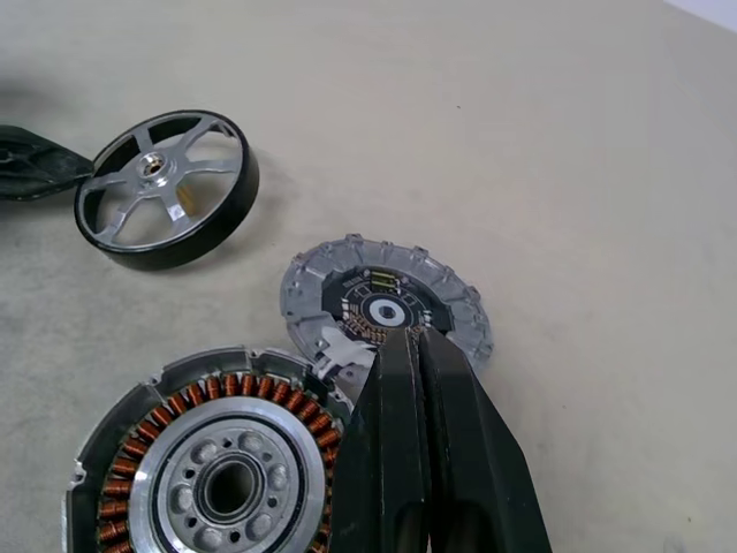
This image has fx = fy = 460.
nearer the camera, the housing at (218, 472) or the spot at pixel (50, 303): The housing at (218, 472)
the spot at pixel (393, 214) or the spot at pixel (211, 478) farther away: The spot at pixel (393, 214)
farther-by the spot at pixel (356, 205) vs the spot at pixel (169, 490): 11 centimeters
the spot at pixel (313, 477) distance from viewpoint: 14 centimeters
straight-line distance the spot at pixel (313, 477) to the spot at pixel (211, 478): 3 centimeters
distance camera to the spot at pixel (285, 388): 16 centimeters
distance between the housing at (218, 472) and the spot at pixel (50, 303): 11 centimeters
